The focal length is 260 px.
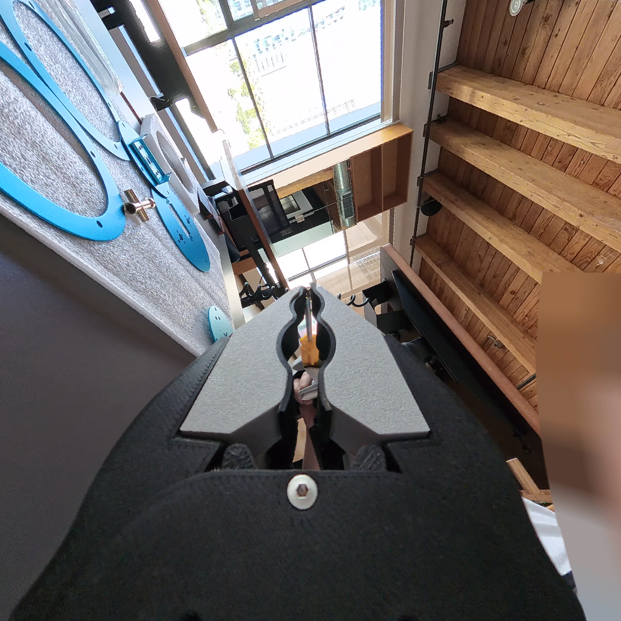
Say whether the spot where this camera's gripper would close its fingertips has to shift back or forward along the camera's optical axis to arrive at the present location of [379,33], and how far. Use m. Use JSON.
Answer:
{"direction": "forward", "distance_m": 2.596}

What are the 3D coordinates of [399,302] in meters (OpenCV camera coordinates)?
(0.324, -0.028, 0.943)

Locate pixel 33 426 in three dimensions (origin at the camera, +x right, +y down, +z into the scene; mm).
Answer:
(-96, 40, 91)

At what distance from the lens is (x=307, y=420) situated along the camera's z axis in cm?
34.3

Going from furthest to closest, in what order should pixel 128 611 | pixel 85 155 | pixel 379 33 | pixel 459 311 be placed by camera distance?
pixel 459 311 → pixel 379 33 → pixel 85 155 → pixel 128 611

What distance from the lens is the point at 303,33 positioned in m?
2.592

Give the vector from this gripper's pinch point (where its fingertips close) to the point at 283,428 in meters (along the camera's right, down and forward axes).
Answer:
(-0.007, 0.048, -0.078)

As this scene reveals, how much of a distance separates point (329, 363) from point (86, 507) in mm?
65

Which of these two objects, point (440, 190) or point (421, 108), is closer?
point (421, 108)

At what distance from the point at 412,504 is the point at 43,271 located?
16.6 cm

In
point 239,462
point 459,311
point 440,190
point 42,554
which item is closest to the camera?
point 239,462

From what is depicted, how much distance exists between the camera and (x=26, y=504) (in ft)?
0.264

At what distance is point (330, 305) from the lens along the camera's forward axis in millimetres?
113

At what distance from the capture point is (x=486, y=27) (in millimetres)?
2505

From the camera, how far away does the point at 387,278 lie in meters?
0.988

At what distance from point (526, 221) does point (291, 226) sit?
2.898 metres

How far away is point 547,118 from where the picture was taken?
2.069m

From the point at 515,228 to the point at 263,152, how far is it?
125.53 inches

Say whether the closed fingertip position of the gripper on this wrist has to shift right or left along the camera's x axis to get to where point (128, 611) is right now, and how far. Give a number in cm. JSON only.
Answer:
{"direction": "left", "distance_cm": 2.6}

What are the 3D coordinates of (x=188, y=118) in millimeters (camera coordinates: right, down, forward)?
(-1323, -2076, 2822)

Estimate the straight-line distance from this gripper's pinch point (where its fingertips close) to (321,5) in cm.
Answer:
369.8

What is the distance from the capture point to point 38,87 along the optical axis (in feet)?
0.535

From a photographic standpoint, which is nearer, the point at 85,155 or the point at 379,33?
the point at 85,155

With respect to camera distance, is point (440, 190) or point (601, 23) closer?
point (601, 23)

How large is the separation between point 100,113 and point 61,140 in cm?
10.9

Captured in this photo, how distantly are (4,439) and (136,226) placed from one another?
178mm

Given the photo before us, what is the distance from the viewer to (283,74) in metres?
2.790
